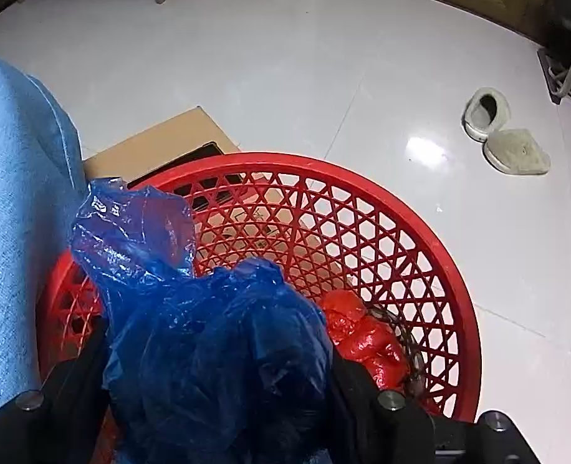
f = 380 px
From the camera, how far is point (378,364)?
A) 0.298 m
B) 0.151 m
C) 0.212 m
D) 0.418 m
C) 0.212 m

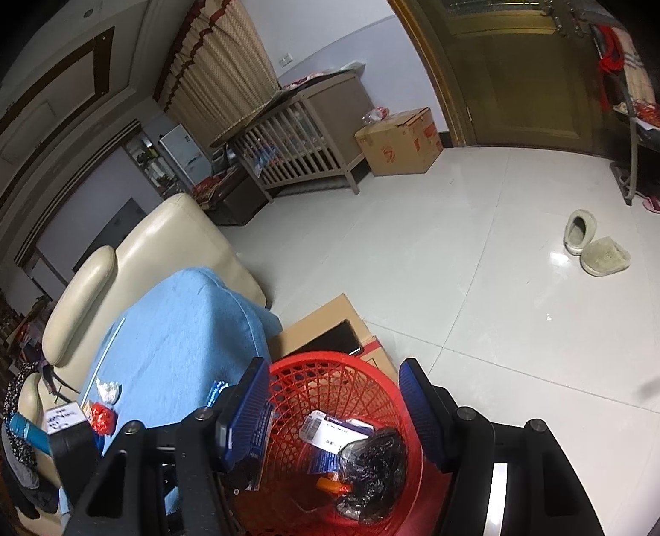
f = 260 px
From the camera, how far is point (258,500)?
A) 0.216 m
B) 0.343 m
A) 0.216 m

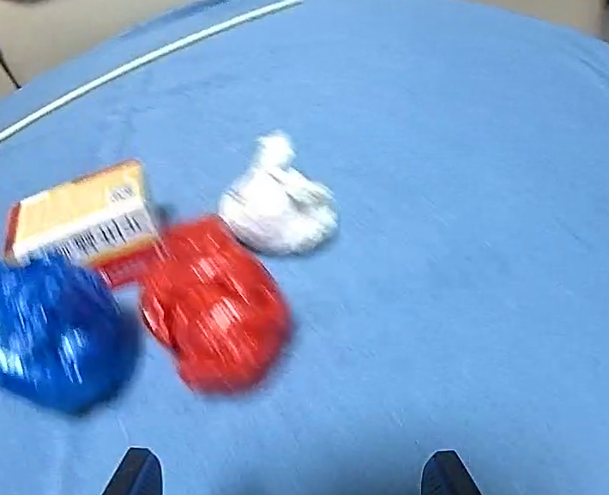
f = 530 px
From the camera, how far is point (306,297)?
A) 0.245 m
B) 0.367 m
A) 0.245 m

